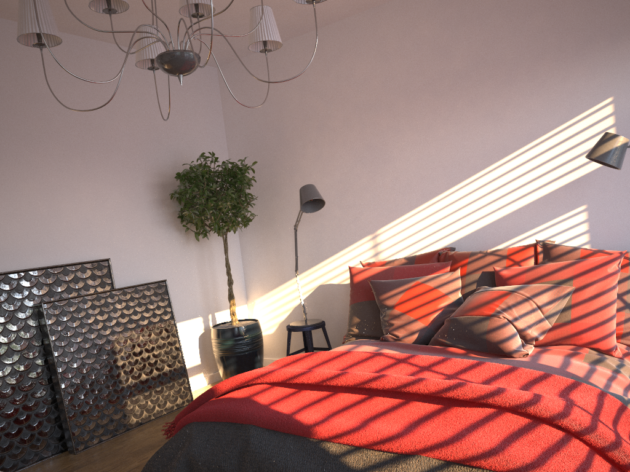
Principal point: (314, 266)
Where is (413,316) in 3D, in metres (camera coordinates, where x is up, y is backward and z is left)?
(-0.31, -3.36, -0.60)

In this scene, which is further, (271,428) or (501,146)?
(501,146)

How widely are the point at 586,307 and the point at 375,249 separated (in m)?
1.86

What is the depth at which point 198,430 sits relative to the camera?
2533 millimetres

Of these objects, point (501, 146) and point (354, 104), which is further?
point (354, 104)

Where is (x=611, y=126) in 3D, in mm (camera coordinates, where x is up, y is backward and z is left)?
(866, -3376, -1836)

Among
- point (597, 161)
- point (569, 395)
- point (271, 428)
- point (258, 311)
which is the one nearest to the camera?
point (569, 395)

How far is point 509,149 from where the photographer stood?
3.75 m

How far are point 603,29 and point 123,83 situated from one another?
345cm

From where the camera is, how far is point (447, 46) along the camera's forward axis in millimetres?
3901

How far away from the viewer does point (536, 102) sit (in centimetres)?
361

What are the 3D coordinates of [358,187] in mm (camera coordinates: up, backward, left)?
(643, -4475, -356)

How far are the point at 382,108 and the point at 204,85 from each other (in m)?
1.81

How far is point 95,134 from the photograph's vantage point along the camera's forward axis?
13.5 ft

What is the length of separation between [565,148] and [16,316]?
371 cm

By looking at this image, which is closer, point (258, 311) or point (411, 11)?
point (411, 11)

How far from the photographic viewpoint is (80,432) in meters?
3.61

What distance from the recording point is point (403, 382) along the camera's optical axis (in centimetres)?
217

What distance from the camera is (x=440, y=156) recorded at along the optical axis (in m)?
4.04

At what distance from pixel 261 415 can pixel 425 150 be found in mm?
2543

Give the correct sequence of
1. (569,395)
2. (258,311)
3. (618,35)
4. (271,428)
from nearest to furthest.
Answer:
(569,395)
(271,428)
(618,35)
(258,311)

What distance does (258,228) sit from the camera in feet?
16.9

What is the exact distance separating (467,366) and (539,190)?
5.96 ft
